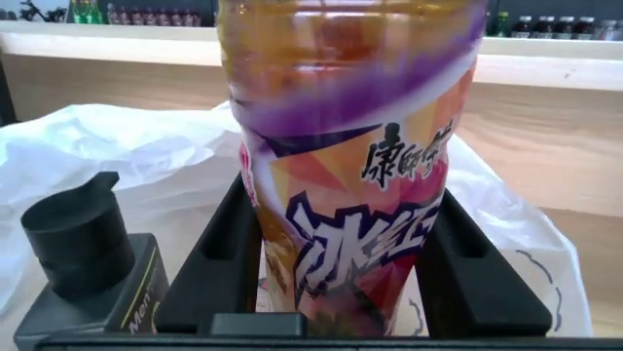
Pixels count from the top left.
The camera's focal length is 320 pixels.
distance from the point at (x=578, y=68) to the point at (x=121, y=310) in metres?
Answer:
0.288 m.
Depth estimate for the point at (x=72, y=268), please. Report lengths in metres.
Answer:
0.111 m.
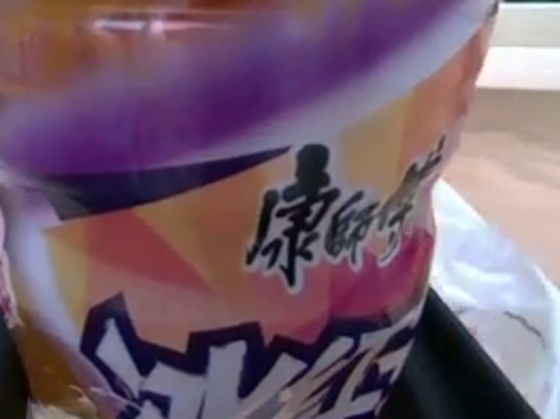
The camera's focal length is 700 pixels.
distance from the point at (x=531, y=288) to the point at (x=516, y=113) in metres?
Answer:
0.211 m.
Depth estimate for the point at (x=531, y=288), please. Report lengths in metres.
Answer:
0.230 m.
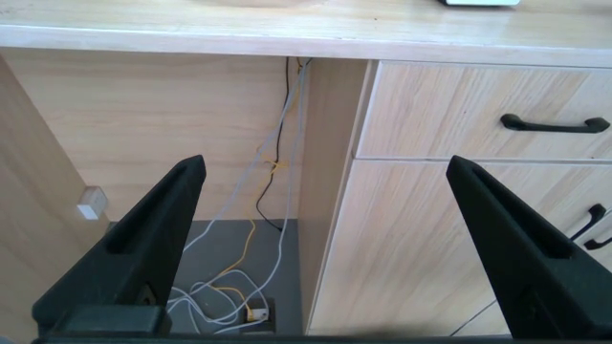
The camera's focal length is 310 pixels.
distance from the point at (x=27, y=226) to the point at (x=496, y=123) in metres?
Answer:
1.035 m.
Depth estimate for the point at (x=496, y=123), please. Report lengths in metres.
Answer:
0.341 m.
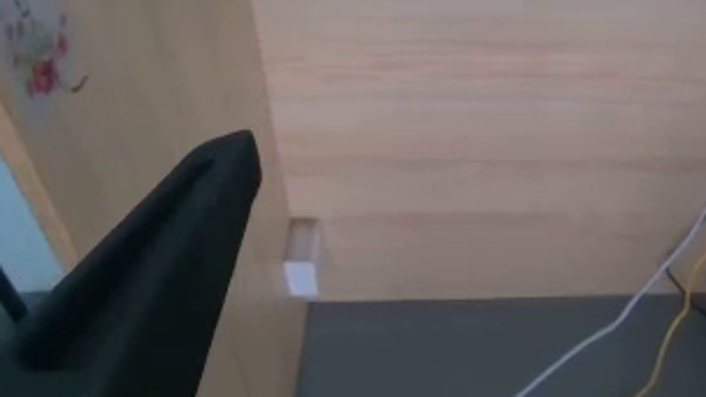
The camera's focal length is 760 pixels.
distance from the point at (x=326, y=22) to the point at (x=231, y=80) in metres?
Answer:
0.143 m.
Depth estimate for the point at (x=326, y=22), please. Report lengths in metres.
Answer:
0.850 m.
